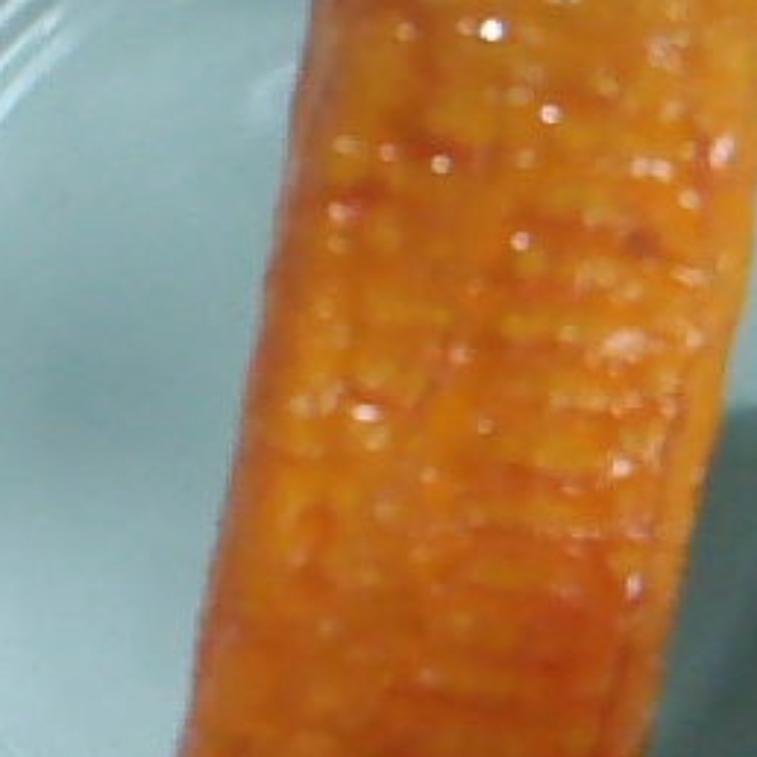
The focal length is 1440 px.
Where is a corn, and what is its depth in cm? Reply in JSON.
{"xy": [553, 16], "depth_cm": 9.8}
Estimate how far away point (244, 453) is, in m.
0.109
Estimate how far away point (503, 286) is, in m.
0.100
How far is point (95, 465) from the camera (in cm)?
23.0
